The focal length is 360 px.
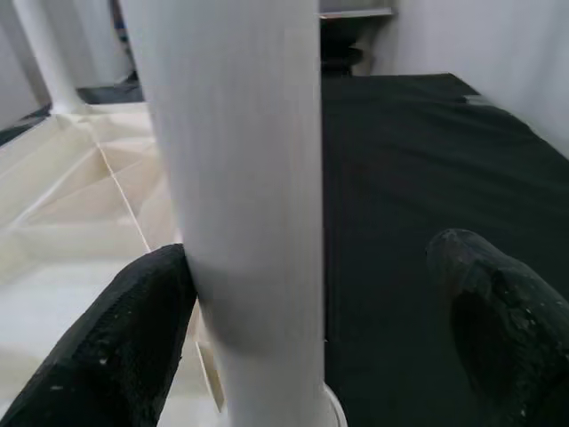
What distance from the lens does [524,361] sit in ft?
0.201

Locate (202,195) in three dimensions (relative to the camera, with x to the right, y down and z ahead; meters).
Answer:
(-0.016, -0.003, 0.070)

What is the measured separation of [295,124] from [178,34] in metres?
0.025

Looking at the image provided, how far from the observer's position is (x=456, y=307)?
0.267 feet

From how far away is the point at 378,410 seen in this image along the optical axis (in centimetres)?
20.3

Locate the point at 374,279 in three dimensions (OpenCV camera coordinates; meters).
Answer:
(0.070, 0.054, 0.280)

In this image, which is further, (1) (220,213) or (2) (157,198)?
(2) (157,198)

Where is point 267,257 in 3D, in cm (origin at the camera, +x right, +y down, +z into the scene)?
(-0.4, 1.0, 7.6)

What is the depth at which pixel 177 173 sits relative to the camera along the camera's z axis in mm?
71

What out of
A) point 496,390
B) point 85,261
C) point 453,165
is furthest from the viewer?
point 453,165

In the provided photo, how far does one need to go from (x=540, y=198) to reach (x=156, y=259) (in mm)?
402

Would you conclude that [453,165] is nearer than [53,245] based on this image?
No

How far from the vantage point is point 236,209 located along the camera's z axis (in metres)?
0.070

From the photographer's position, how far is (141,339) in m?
0.068

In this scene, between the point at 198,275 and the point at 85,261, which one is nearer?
the point at 198,275

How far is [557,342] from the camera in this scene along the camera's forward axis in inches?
2.24

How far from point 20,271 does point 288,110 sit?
31.4 centimetres

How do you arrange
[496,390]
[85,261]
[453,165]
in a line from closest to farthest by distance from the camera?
1. [496,390]
2. [85,261]
3. [453,165]

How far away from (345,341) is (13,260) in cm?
26.9

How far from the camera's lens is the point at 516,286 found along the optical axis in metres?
0.066

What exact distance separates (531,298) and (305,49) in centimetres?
5.9

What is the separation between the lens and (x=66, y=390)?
0.179 ft

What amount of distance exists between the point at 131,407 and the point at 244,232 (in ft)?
0.122
